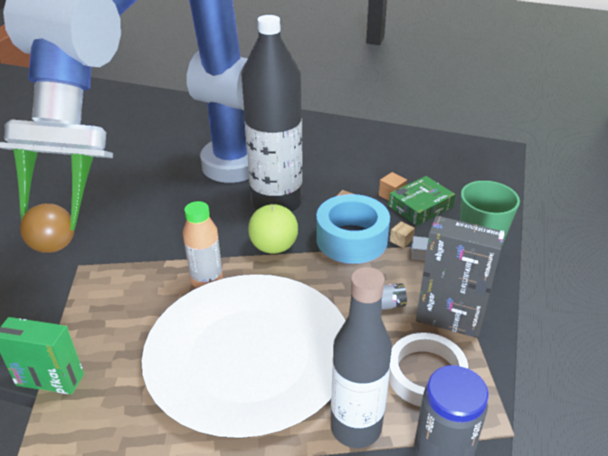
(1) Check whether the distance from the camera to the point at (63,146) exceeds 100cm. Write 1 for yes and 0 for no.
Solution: 0
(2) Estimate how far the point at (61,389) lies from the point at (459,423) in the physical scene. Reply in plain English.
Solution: Close to 46.2cm.
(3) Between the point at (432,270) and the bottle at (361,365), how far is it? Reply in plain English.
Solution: Somewhere around 21.5cm.
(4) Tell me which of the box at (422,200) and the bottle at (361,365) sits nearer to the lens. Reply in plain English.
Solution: I'd say the bottle.
